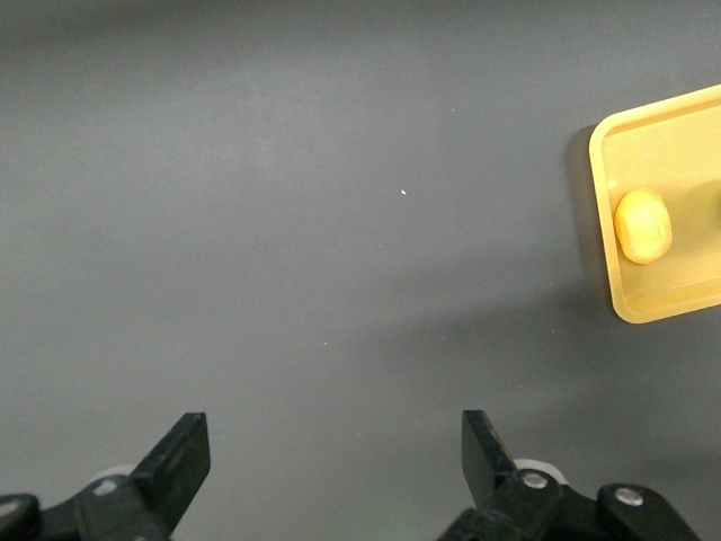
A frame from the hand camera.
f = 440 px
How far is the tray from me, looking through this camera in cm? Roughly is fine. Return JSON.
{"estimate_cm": 57}
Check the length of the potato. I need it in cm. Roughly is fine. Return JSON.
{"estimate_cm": 9}
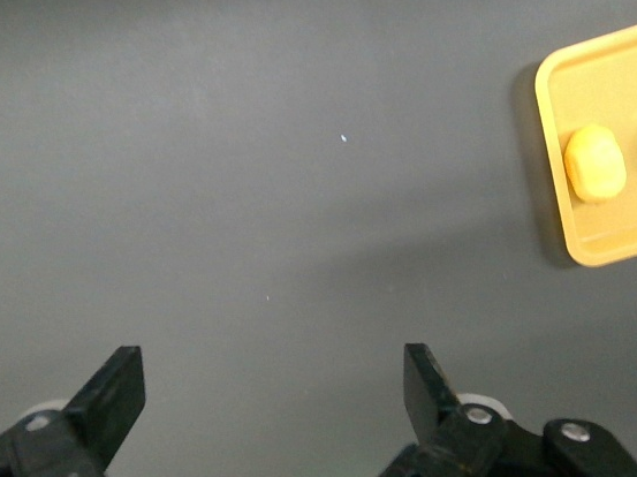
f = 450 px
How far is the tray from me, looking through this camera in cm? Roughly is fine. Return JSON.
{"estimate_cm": 53}
